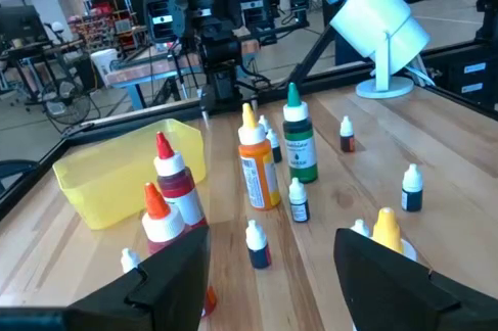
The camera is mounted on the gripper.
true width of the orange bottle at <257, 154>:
34 mm
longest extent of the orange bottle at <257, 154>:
121 mm
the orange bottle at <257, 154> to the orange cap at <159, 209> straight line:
145 mm
